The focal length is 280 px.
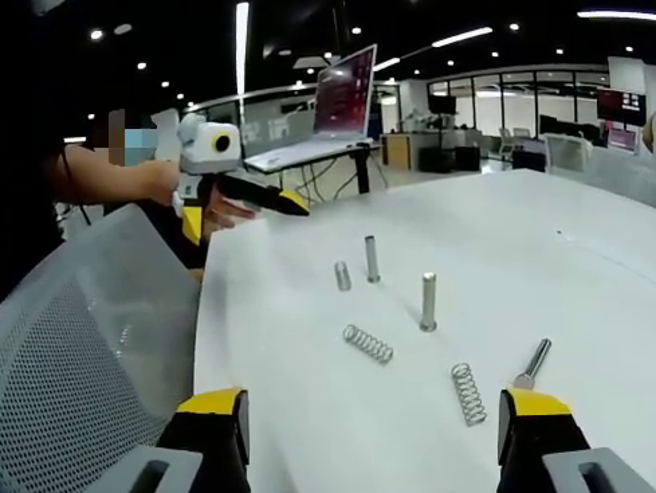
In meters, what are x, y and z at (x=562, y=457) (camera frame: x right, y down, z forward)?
(0.081, 0.074, 0.053)

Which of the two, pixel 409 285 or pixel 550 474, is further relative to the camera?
pixel 409 285

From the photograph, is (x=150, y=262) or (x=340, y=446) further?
(x=150, y=262)

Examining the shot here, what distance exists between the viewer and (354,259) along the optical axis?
1.374ft

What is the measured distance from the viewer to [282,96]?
545.0 centimetres

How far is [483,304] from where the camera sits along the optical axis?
10.55 inches

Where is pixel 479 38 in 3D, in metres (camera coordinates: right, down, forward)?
(2.589, -3.974, 3.667)

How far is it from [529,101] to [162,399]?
650.0cm

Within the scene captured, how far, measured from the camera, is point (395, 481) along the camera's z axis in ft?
0.411

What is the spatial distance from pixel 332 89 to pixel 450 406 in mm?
820

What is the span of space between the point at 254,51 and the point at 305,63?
104.1 centimetres

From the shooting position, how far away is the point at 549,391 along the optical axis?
14.8 centimetres

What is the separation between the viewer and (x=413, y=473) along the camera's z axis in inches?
5.02

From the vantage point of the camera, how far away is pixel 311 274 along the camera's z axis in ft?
1.294

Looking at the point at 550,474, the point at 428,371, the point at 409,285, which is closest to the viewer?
the point at 550,474

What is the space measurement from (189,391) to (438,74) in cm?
688.7

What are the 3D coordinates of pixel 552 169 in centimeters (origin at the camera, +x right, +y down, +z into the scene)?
(232.9, -88.9, 226.4)

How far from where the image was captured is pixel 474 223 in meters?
0.485

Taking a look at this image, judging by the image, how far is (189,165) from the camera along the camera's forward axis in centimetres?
32.1

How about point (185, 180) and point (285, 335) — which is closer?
point (285, 335)

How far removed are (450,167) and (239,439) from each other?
18.112ft

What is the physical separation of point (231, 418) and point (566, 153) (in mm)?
3134

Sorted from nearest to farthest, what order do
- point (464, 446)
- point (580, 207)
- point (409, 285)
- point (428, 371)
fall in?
point (464, 446) → point (428, 371) → point (409, 285) → point (580, 207)
